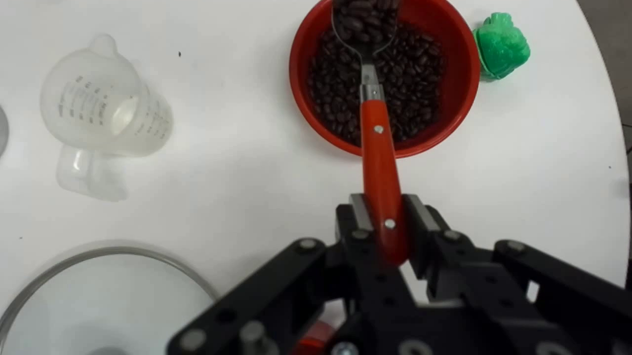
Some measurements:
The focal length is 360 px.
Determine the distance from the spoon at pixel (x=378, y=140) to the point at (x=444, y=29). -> 210 mm.
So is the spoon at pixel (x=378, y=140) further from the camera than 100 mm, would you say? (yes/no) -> Yes.
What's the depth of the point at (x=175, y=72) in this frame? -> 385 mm.
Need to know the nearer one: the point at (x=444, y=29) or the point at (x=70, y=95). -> The point at (x=70, y=95).
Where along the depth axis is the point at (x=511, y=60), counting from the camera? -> 334 mm.
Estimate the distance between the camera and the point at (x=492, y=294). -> 92 mm.
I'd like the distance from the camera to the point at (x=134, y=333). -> 350 mm.
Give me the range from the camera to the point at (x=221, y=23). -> 391 mm.
